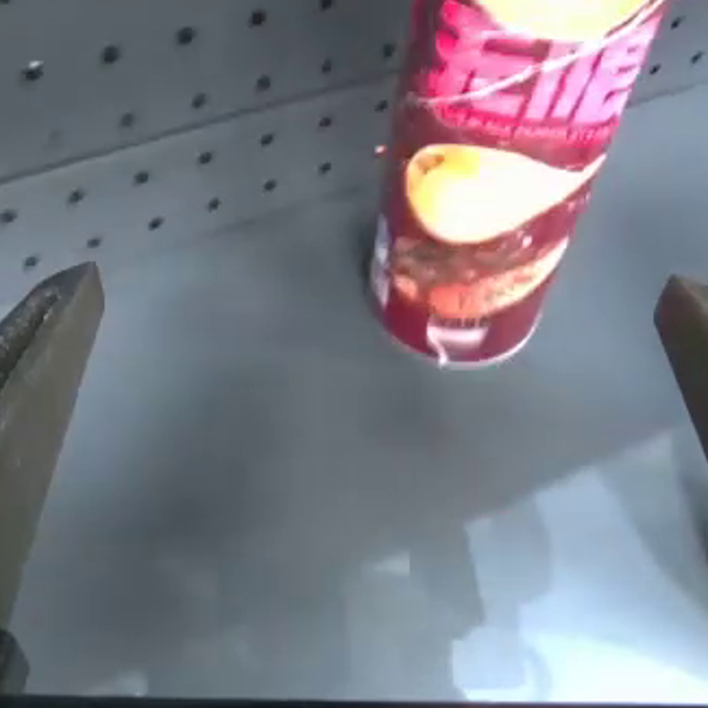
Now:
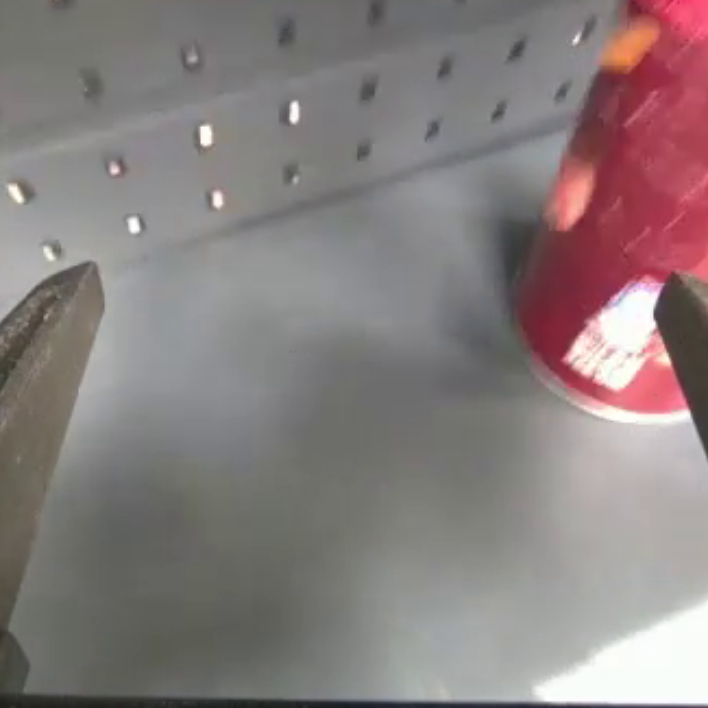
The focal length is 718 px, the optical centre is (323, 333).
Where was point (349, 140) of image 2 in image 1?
[257, 177]
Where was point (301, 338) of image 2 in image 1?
[221, 325]
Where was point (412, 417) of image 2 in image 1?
[304, 378]
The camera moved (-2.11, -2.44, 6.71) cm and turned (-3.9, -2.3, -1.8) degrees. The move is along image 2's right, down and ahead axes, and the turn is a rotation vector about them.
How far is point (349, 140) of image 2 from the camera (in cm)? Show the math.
Match in image 1: (257, 177)
Lens distortion: small
Without the rotation = (257, 177) rotated by (3.9, 2.3, 1.8) degrees = (291, 124)
Disparity in x = 291 - 349 = -58 px
Pixels from centre = 291 - 323 = -32 px
Depth = (focal length × move right - pixels from centre × move ahead) / disparity = (718 × (-2.11) - (-32) × 6.71) / (-58) = (-1514.98 - (-214.72)) / (-58) = -1300.26 / (-58) = 22.4 cm
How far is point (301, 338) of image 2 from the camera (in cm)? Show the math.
Match in image 1: (221, 325)
Lens distortion: small
Without the rotation = (221, 325) rotated by (3.9, 2.3, 1.8) degrees = (251, 273)
Disparity in y = 273 - 338 = -65 px
Pixels from centre = 273 - 333 = -60 px
Depth = (focal length × move down - pixels from centre × move ahead) / disparity = (718 × (-2.44) - (-60) × 6.71) / (-65) = (-1751.92 - (-402.6)) / (-65) = -1349.32 / (-65) = 20.8 cm
